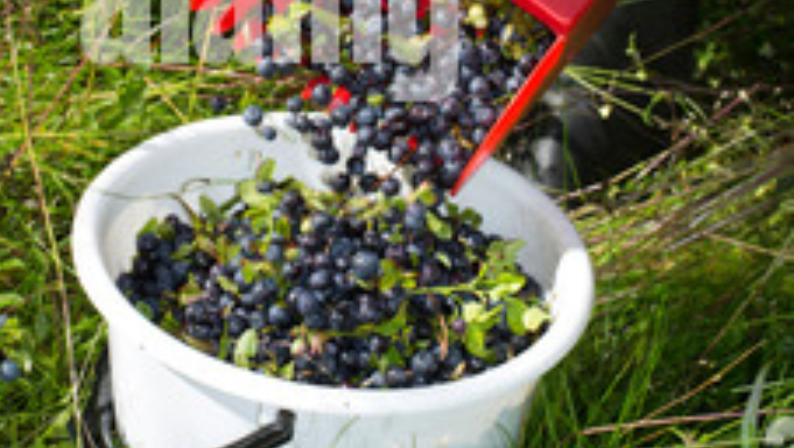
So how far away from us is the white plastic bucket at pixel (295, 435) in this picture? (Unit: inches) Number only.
43.1

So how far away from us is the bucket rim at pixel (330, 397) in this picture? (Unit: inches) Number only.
41.6

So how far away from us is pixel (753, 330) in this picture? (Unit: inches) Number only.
51.6

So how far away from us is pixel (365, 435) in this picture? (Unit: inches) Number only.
42.9

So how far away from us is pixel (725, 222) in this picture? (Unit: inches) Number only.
52.5

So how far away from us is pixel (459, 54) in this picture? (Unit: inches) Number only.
48.6

